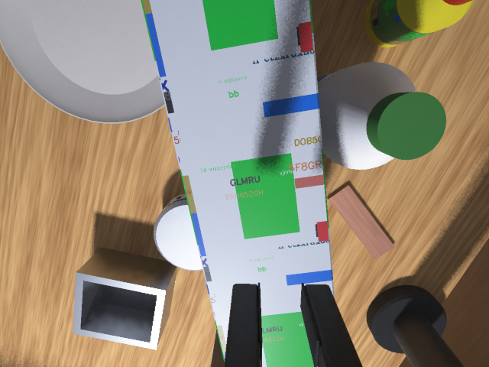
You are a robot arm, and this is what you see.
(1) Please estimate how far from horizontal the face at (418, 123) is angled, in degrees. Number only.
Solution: 0
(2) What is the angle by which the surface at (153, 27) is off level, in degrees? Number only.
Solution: 0
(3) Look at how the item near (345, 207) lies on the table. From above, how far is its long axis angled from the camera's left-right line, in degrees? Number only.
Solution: 51
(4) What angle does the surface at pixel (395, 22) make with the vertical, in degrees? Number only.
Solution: 0
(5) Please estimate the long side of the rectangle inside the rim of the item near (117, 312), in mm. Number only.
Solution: 80
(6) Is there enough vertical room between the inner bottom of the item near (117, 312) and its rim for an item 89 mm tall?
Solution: No.
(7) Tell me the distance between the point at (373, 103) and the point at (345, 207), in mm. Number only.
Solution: 194
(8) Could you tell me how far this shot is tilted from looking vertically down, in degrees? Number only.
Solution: 17
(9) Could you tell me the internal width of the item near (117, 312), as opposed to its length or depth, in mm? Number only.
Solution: 66
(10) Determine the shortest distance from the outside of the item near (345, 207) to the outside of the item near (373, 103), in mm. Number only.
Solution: 54
